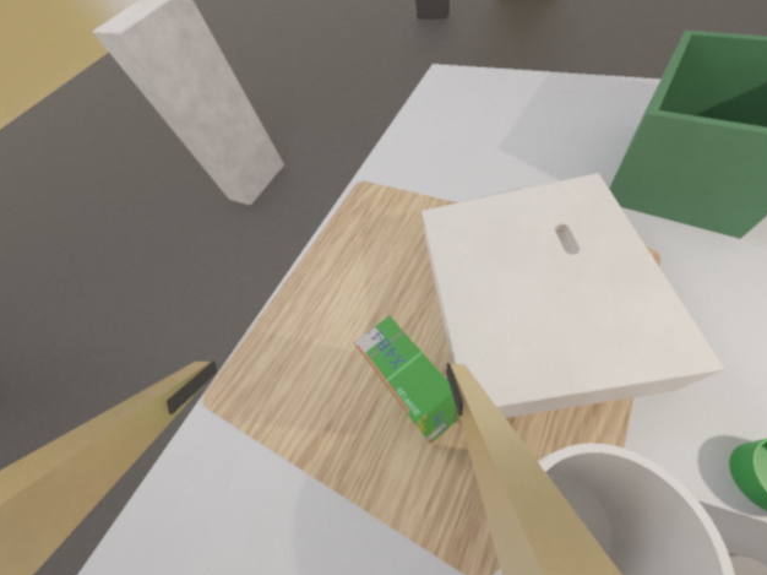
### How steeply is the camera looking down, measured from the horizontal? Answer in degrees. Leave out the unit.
57

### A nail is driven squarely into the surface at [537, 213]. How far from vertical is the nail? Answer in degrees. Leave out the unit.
0

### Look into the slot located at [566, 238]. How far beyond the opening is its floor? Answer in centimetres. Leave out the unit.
1.1

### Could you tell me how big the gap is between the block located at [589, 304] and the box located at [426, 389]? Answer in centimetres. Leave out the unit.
0.6

